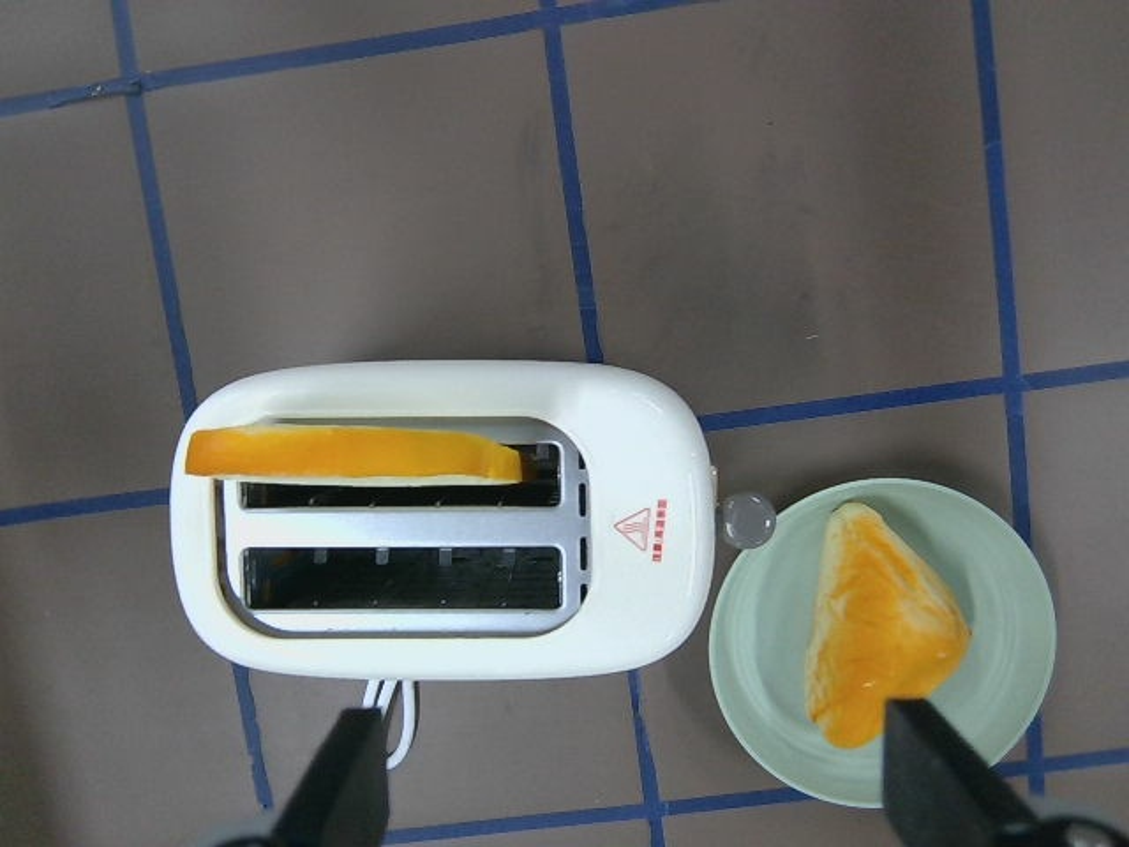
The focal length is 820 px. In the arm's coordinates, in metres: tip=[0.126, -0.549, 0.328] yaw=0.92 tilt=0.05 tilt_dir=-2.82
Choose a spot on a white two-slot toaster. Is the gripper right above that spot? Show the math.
White two-slot toaster: pixel (570, 572)
Where the gripper would land: (616, 545)
Gap right in the image ≈ -0.018 m
Gap up in the image ≈ -0.011 m
Image right, in the arm's axes = (cos(yaw), sin(yaw)) = (cos(0.92), sin(0.92)) = (0.606, 0.796)
Image up, in the arm's axes = (-sin(yaw), cos(yaw)) = (-0.796, 0.606)
Move = gap right * image right + gap up * image up = -0.018 * (0.606, 0.796) + (-0.011) * (-0.796, 0.606) = (-0.002, -0.021) m
Goal = tip + move = (0.126, -0.549) + (-0.002, -0.021) = (0.124, -0.570) m
Distance to move = sqrt((-0.002)^2 + (-0.021)^2) = 0.021 m
Lined up (within 0.02 m)? 0.021 >= 0.02, so no
